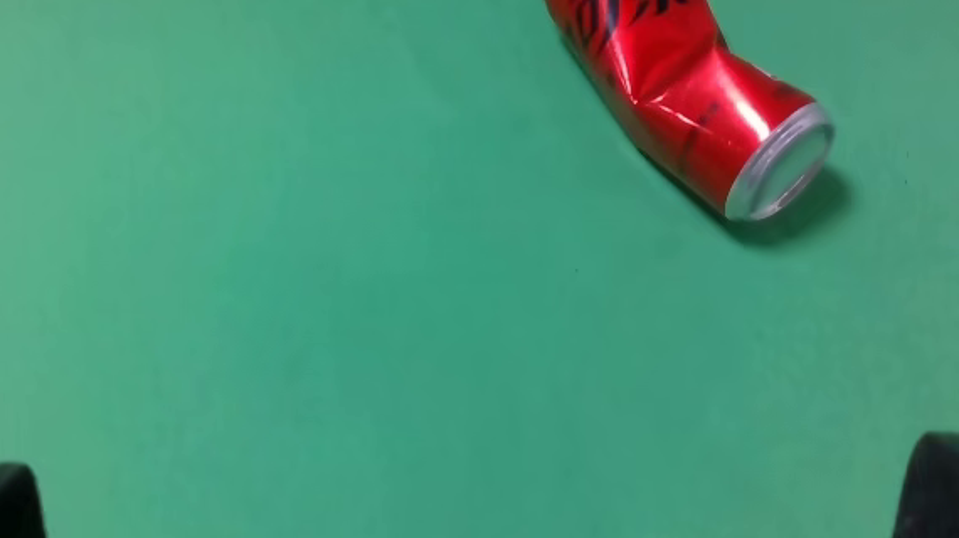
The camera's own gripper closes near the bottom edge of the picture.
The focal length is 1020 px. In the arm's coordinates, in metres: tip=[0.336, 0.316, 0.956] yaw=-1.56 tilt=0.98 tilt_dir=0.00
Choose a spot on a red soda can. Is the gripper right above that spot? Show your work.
Red soda can: at (744, 138)
Where the gripper would land: below the image
Error right in the image ~ 0.113 m
Error up in the image ~ 0.201 m
Image right, in the arm's axes = (cos(yaw), sin(yaw)) = (cos(-1.56), sin(-1.56)) = (0.011, -1.000)
Image up, in the arm's axes = (-sin(yaw), cos(yaw)) = (1.000, 0.011)
Move = error right * image right + error up * image up = 0.113 * (0.011, -1.000) + 0.201 * (1.000, 0.011) = (0.202, -0.111) m
Goal = tip + move = (0.336, 0.316) + (0.202, -0.111) = (0.538, 0.205) m
Distance to move = sqrt(0.202**2 + (-0.111)**2) = 0.230 m
Lined up (within 0.02 m)? 0.230 >= 0.02, so no
